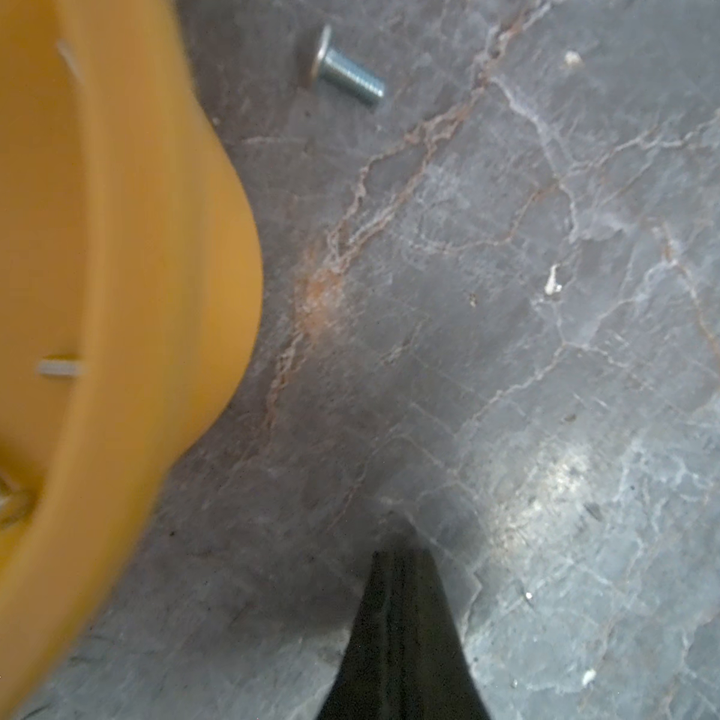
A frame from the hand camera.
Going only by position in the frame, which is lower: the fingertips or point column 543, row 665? Point column 543, row 665 is lower in the frame.
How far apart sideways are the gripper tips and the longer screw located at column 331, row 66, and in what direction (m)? 0.014 meters to the left, approximately.
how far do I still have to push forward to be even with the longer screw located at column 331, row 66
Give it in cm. 4.1 centimeters or so.
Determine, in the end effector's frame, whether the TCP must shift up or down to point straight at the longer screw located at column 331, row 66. Move the gripper up.
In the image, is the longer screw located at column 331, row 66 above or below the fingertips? The longer screw located at column 331, row 66 appears above the fingertips in the image.
